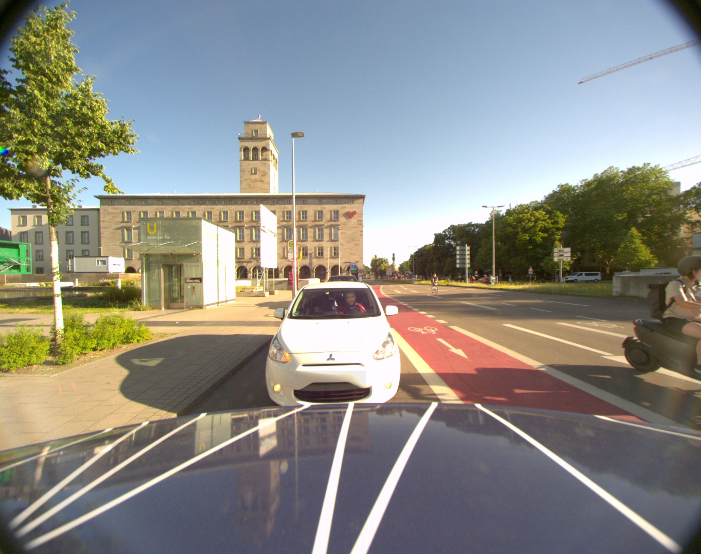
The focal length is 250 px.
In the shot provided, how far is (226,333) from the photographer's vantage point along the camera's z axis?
7.02 meters

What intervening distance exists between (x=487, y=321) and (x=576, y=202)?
73.1 m

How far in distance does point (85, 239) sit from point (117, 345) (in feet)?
262

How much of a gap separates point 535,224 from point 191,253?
6887cm

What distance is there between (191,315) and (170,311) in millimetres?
2007

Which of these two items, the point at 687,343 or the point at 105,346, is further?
the point at 105,346

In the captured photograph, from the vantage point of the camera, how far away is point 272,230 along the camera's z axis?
68.3ft

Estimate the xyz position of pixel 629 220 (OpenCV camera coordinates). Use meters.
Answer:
(59.31, -12.66, 52.55)

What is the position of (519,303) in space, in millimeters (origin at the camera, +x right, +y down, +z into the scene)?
(8700, 1242, 12794)

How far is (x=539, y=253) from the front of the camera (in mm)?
50734

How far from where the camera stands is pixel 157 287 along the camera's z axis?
1148 cm

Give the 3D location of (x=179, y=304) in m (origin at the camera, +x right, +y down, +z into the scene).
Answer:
(-8.24, 1.17, 11.81)

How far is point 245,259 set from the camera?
5566 cm

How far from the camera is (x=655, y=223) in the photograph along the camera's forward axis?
49.5 meters

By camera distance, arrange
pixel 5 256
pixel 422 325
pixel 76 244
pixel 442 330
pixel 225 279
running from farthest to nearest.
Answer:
pixel 76 244, pixel 5 256, pixel 225 279, pixel 422 325, pixel 442 330

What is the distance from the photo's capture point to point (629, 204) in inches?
2112

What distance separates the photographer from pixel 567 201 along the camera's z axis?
199 ft

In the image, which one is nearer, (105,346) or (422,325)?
(105,346)

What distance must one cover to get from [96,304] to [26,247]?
61937mm

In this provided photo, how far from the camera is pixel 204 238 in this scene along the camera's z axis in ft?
37.8

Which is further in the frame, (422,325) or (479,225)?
(479,225)

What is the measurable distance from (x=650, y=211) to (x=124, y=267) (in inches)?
4349

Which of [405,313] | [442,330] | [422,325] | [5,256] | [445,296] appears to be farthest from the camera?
[5,256]
